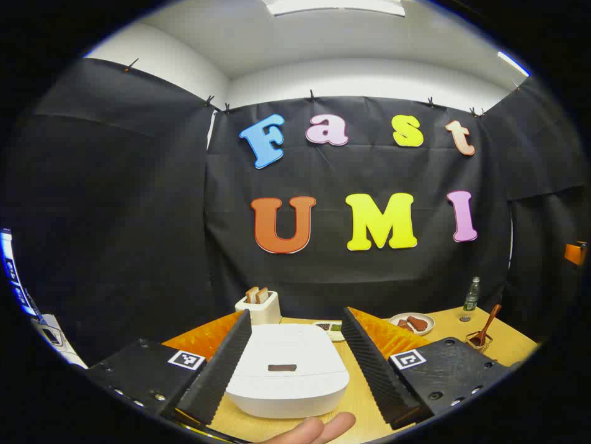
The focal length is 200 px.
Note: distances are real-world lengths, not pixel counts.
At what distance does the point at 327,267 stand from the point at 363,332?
32.55 inches

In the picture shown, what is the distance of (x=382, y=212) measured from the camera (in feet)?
2.93

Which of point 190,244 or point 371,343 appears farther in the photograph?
point 190,244

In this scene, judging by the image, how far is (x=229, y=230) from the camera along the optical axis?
37.33 inches

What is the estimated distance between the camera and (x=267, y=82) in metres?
1.30

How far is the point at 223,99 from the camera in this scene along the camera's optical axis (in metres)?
1.50

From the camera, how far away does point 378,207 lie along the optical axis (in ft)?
2.95

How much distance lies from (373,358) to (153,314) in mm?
922

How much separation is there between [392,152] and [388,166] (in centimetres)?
9.7

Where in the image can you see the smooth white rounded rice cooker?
(286, 377)

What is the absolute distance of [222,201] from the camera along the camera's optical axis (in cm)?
96.5

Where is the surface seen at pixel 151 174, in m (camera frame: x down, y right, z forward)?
(-0.235, -0.635, 0.670)

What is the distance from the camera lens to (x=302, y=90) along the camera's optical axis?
0.98 metres

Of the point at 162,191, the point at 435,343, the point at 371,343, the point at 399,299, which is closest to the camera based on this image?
the point at 435,343

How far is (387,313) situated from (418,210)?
24.02 inches

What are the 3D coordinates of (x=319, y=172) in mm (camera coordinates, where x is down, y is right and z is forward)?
(-281, 119, 950)

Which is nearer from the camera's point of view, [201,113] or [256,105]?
[201,113]

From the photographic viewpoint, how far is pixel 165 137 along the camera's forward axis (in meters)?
0.71
